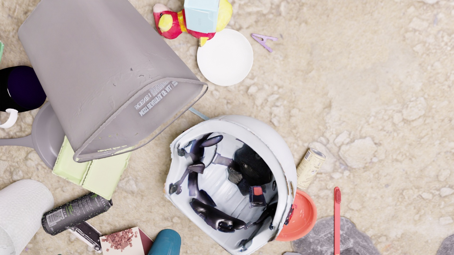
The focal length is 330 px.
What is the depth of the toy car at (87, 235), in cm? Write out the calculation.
Endpoints: (70, 227), (102, 251)
Physical size: about 9.1 cm
Size in the image = sqrt((102 - 70)^2 + (251 - 227)^2) = 40 px
Distance = focal length * physical size / size in the image = 330 * 9.1 / 40 = 75.1 cm
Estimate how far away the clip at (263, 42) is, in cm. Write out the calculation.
Endpoints: (251, 34), (272, 52)
Physical size: about 5.2 cm
Size in the image = sqrt((272 - 251)^2 + (52 - 34)^2) = 28 px
Distance = focal length * physical size / size in the image = 330 * 5.2 / 28 = 61.3 cm
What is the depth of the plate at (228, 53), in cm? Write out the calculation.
Endpoints: (225, 28), (225, 86)
Physical size: about 10.9 cm
Size in the image = 86 - 28 = 58 px
Distance = focal length * physical size / size in the image = 330 * 10.9 / 58 = 62.0 cm
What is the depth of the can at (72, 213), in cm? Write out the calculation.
Endpoints: (44, 230), (111, 199)
Physical size: about 15.8 cm
Size in the image = sqrt((111 - 44)^2 + (230 - 199)^2) = 74 px
Distance = focal length * physical size / size in the image = 330 * 15.8 / 74 = 70.5 cm
